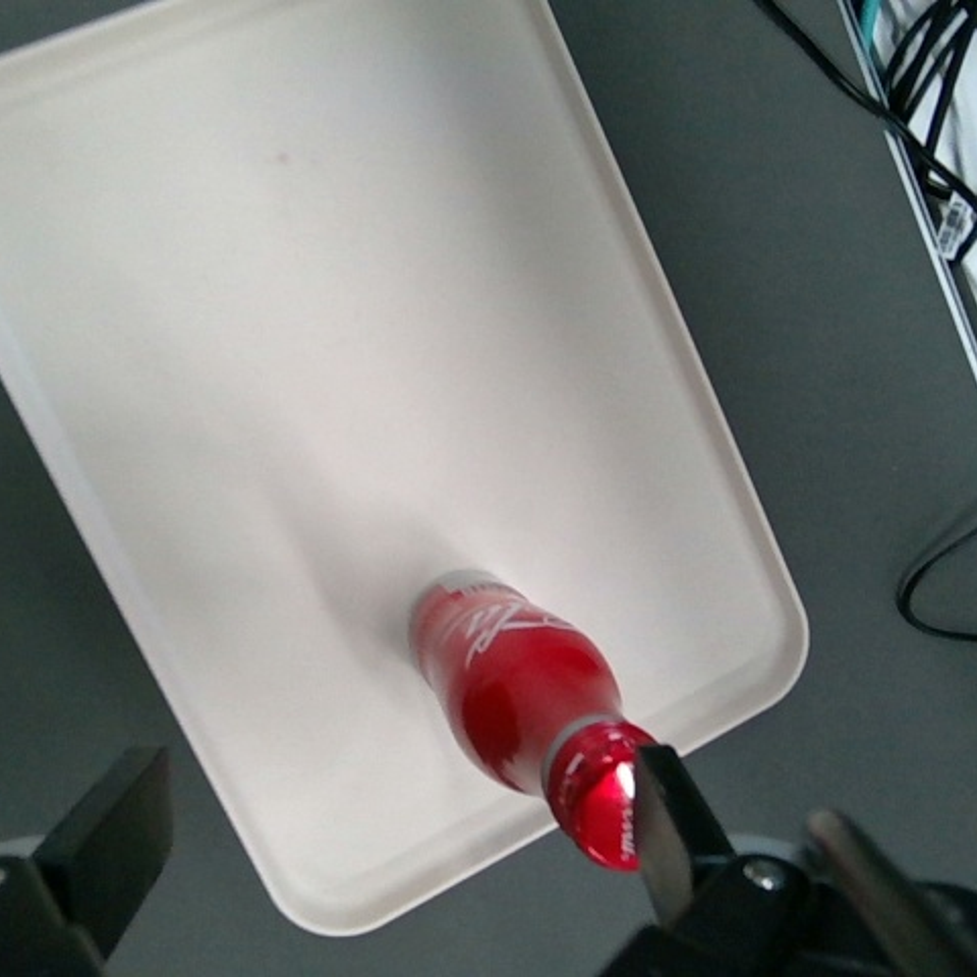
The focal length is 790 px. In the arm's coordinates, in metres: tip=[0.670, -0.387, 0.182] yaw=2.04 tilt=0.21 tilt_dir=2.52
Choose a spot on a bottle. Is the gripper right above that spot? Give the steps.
Bottle: pixel (526, 691)
Where the gripper would land: (347, 609)
Error right in the image ~ 0.046 m
Error up in the image ~ -0.009 m
Image right, in the arm's axes = (cos(yaw), sin(yaw)) = (cos(2.04), sin(2.04)) = (-0.452, 0.892)
Image up, in the arm's axes = (-sin(yaw), cos(yaw)) = (-0.892, -0.452)
Move = error right * image right + error up * image up = 0.046 * (-0.452, 0.892) + (-0.009) * (-0.892, -0.452) = (-0.013, 0.045) m
Target = tip + move = (0.670, -0.387) + (-0.013, 0.045) = (0.657, -0.342) m
Distance to move = sqrt((-0.013)**2 + 0.045**2) = 0.047 m
Lined up (within 0.02 m)? 0.047 >= 0.02, so no
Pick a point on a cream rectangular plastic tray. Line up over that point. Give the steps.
Cream rectangular plastic tray: pixel (308, 279)
Where the gripper would land: (347, 609)
Error right in the image ~ -0.012 m
Error up in the image ~ 0.132 m
Image right, in the arm's axes = (cos(yaw), sin(yaw)) = (cos(2.04), sin(2.04)) = (-0.452, 0.892)
Image up, in the arm's axes = (-sin(yaw), cos(yaw)) = (-0.892, -0.452)
Move = error right * image right + error up * image up = -0.012 * (-0.452, 0.892) + 0.132 * (-0.892, -0.452) = (-0.112, -0.070) m
Target = tip + move = (0.670, -0.387) + (-0.112, -0.070) = (0.558, -0.457) m
Distance to move = sqrt((-0.112)**2 + (-0.070)**2) = 0.132 m
Lined up before moving (within 0.02 m)? 0.132 >= 0.02, so no
